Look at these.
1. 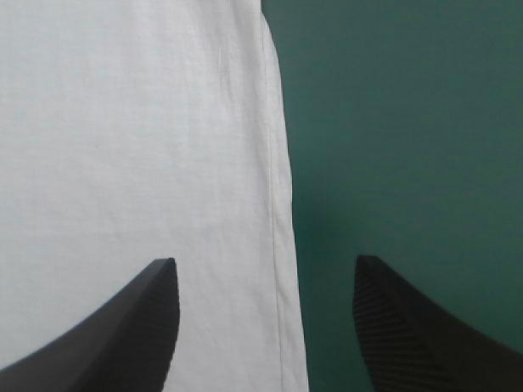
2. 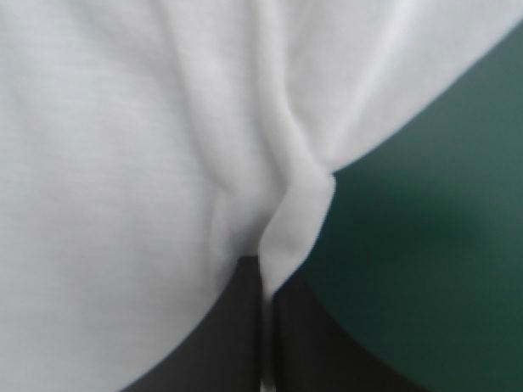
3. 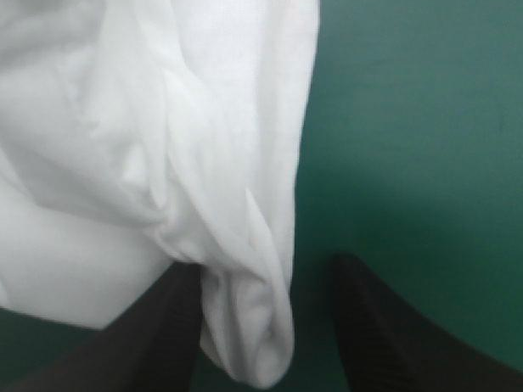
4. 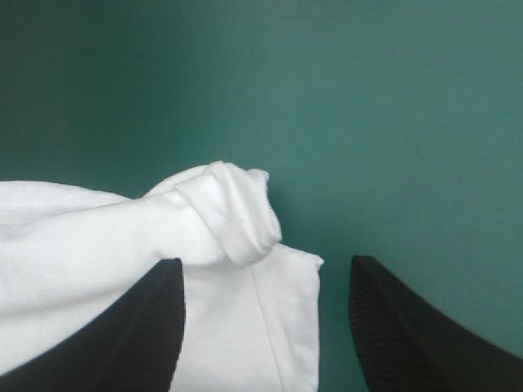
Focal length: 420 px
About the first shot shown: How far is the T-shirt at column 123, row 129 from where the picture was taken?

27.3 cm

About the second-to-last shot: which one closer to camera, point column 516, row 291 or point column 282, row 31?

point column 282, row 31

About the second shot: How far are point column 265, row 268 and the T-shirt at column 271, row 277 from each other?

0.5 cm

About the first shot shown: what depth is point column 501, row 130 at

26.1 cm

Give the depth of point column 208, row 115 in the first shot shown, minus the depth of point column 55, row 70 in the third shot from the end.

15.6 cm

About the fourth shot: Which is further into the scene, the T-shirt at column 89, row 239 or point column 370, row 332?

the T-shirt at column 89, row 239

